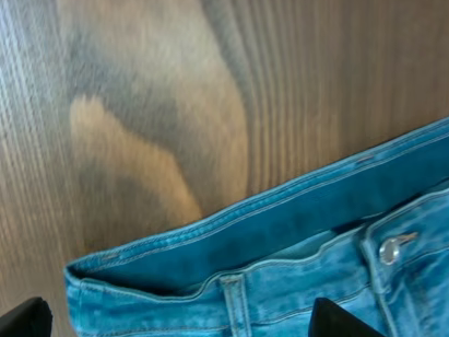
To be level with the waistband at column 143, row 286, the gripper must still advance 97 millimeters.
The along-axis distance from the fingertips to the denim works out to 90 millimeters.
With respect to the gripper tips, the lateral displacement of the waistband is 23 millimeters left.
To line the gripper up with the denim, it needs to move 5 millimeters right.
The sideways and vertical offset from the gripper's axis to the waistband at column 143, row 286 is 23 millimeters left and 75 millimeters down.
